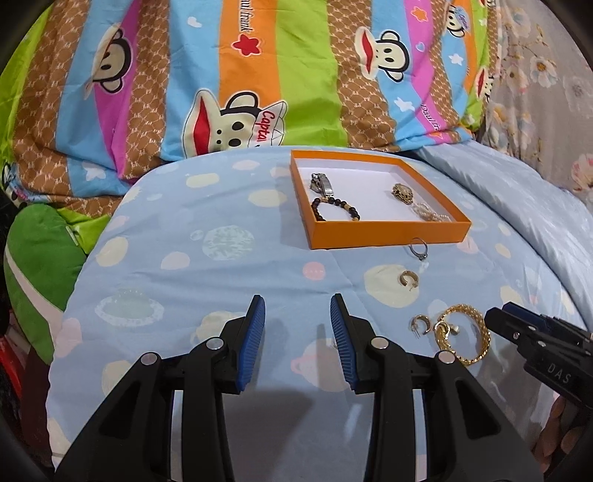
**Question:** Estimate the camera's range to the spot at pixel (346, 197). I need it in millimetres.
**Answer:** 299 millimetres.

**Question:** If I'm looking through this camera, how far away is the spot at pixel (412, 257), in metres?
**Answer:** 0.213 metres.

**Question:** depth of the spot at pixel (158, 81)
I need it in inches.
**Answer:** 13.3 inches.

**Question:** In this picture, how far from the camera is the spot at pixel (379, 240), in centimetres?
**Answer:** 21.7 centimetres.

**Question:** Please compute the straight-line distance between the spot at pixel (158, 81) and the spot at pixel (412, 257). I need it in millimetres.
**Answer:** 569 millimetres.

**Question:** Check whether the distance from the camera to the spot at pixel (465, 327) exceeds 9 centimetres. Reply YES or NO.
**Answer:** YES.

